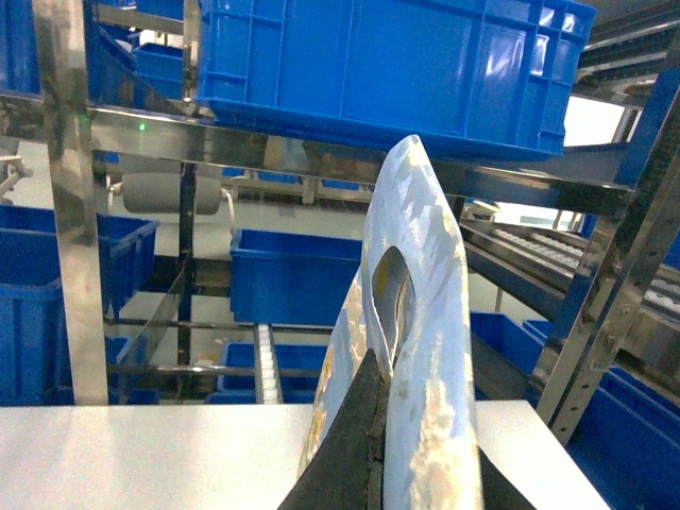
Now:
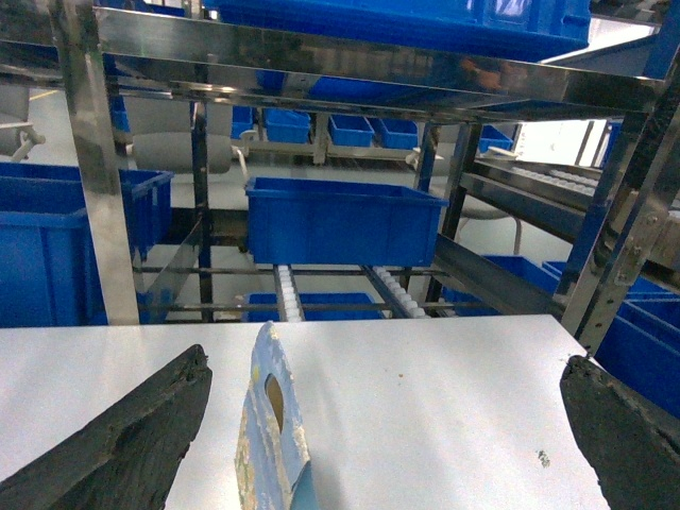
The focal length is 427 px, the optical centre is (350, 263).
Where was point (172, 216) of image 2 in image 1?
[155, 264]
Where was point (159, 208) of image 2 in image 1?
[142, 260]
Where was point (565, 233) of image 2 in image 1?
[543, 309]
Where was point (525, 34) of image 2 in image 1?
[504, 146]
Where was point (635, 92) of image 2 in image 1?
[608, 200]
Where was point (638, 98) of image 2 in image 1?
[610, 205]
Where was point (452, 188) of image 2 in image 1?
hidden
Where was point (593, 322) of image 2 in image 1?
[569, 405]
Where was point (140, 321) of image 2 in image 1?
[109, 397]
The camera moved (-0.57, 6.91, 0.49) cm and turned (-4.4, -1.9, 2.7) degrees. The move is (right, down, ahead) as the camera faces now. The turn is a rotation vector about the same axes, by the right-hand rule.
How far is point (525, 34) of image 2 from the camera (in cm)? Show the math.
In image 1: (504, 146)
Lens distortion: small
Without the rotation = (504, 146) rotated by (4.4, 1.9, -2.7) degrees = (518, 100)
Parallax in y = 100 − 34 = 66 px
Pixels from centre = 100 − 263 = -163 px
Depth = (focal length × move down − pixels from centre × move ahead) / parallax = (427 × 6.91 − (-163) × 0.49) / 66 = (2950.57 − (-79.87)) / 66 = 3030.44 / 66 = 45.9 cm
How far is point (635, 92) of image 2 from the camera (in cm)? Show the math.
In image 1: (608, 200)
Lens distortion: small
Without the rotation = (608, 200) rotated by (4.4, 1.9, -2.7) degrees = (628, 151)
Parallax in y = 151 − 92 = 59 px
Pixels from centre = 151 − 263 = -112 px
Depth = (focal length × move down − pixels from centre × move ahead) / parallax = (427 × 6.91 − (-112) × 0.49) / 59 = (2950.57 − (-54.88)) / 59 = 3005.45 / 59 = 50.9 cm
